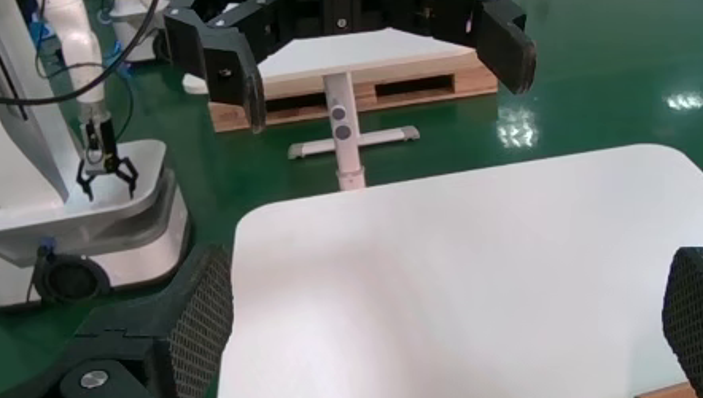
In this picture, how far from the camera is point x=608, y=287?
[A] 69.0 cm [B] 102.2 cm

[A] 69.0 cm

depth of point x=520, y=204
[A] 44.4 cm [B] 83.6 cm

[B] 83.6 cm

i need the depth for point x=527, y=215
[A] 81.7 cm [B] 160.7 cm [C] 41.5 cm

[A] 81.7 cm

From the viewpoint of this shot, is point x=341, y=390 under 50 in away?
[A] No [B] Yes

[B] Yes

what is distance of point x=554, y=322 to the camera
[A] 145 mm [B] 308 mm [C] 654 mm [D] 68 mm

[C] 654 mm

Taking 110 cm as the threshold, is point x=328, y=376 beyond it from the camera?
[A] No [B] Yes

[A] No

